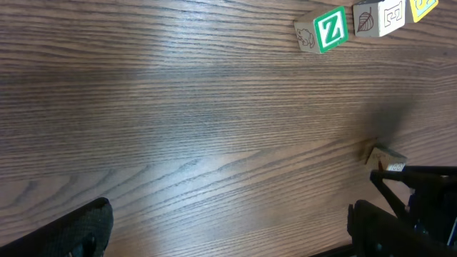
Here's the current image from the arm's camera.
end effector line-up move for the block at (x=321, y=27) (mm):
77 right, then 64 up
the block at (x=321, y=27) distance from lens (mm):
190
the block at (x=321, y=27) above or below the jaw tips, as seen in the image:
above
